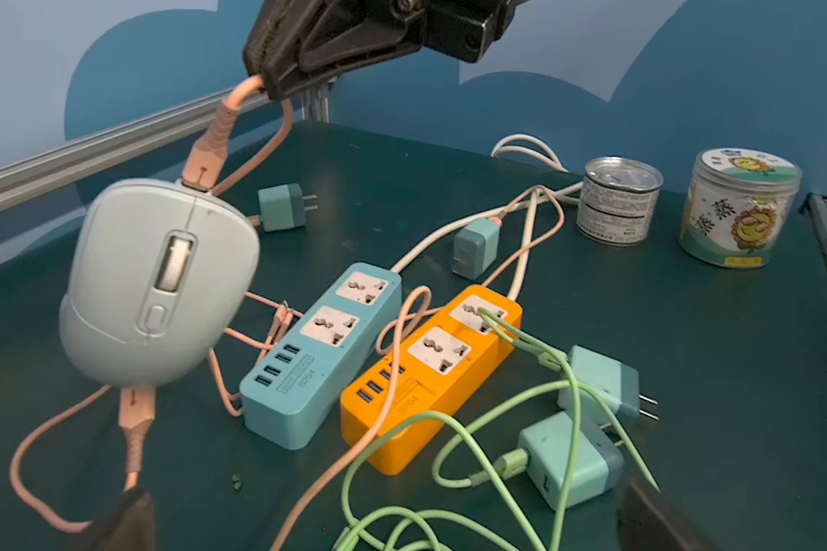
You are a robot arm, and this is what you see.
the blue power strip lateral side: left
the blue power strip depth from viewpoint (m): 0.305
